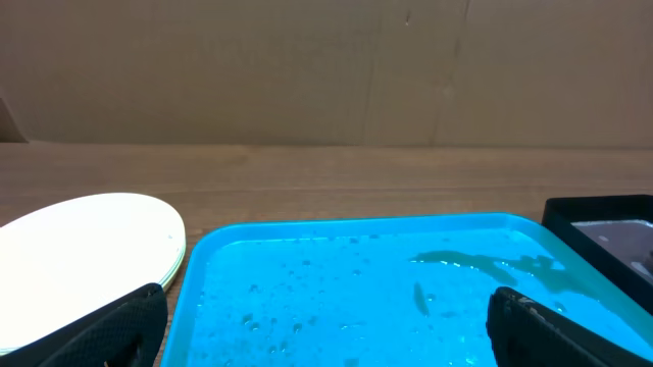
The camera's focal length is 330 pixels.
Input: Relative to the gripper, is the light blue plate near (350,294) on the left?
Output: no
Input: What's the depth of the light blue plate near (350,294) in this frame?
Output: 31.2 cm
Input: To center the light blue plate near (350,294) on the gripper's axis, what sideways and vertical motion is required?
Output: right by 2.1 cm and down by 15.8 cm
